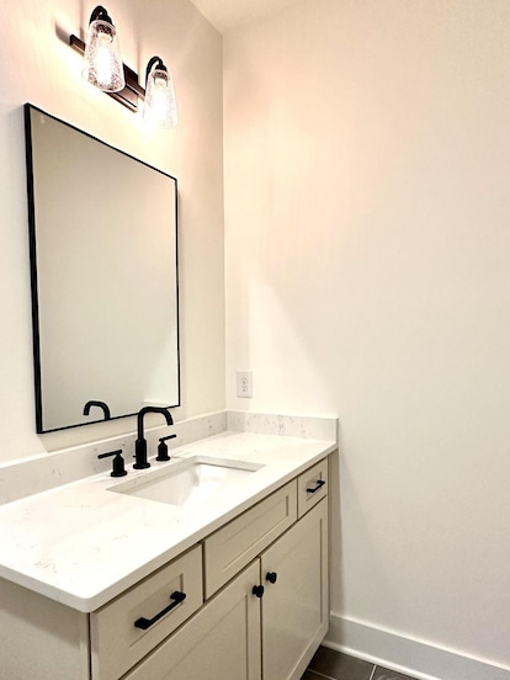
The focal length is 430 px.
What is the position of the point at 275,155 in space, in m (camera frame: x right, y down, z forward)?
(0.09, -0.79, 1.94)

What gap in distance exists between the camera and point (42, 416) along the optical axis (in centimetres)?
124

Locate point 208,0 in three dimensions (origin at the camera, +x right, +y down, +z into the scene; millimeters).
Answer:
(-185, -1387, 1885)

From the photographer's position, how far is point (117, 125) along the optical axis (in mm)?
1530

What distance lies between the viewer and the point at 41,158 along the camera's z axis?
127 cm

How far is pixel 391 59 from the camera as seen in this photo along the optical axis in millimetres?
1695

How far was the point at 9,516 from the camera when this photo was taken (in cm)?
105

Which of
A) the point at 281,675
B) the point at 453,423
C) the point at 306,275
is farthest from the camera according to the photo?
the point at 306,275

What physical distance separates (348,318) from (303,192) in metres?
0.57

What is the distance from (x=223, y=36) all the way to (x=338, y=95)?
68 cm

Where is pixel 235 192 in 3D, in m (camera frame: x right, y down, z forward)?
(-0.08, -0.67, 2.05)

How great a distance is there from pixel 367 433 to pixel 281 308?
65cm

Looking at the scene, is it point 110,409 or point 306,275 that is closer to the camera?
point 110,409

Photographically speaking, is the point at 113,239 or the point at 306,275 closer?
the point at 113,239

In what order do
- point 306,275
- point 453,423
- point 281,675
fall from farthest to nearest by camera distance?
point 306,275 → point 453,423 → point 281,675

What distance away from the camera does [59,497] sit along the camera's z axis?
1183 mm

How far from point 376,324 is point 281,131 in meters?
0.94

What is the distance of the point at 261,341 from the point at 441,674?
149 cm

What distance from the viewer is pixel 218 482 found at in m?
1.51

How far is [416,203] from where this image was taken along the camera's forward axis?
163 centimetres

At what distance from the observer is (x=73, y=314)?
4.47ft

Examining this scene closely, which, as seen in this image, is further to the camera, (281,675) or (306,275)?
(306,275)

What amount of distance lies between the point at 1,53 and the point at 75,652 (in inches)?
55.5
